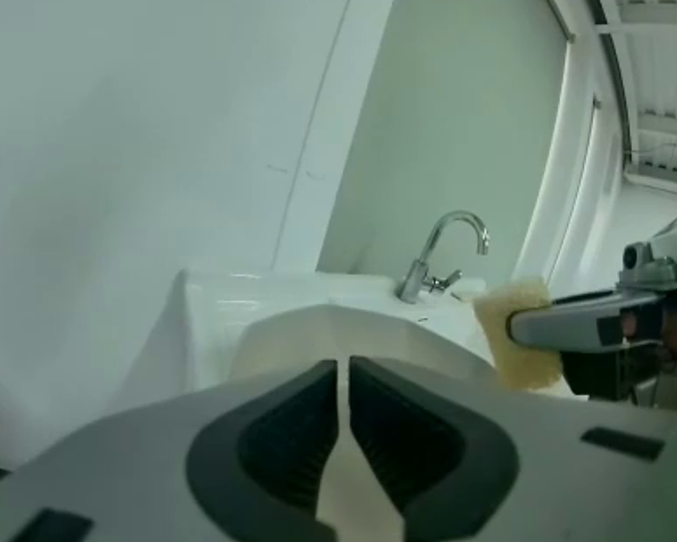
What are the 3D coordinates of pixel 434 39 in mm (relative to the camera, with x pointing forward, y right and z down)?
(593, 300, -702)

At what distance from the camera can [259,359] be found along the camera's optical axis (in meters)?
0.26

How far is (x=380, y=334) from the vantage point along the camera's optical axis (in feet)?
1.22

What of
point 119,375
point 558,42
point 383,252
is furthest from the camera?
point 558,42

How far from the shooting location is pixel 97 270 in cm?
34.5

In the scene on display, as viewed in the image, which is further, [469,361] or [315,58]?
[315,58]

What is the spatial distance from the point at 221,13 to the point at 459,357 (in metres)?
0.62

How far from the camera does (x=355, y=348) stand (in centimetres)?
36.3

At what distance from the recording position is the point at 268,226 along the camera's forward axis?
1.526 ft

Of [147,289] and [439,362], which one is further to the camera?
[147,289]

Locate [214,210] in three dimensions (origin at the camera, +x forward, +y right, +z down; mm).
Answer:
(408, -207, -96)

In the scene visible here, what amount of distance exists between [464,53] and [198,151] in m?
0.92

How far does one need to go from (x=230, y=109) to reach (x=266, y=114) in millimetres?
61

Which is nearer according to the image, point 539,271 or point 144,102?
point 144,102

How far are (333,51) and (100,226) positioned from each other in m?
0.49

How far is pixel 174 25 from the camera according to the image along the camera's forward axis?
0.819ft

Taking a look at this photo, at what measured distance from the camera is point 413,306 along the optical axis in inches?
26.10

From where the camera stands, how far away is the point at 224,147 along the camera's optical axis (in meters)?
0.37

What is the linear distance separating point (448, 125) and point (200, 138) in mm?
770

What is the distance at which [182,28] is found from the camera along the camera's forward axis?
0.847 ft

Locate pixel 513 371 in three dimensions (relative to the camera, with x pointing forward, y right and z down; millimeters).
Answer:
(181, 133, 82)

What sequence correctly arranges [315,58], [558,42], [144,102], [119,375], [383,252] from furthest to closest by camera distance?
[558,42], [383,252], [119,375], [315,58], [144,102]

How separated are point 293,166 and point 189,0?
32.6 centimetres
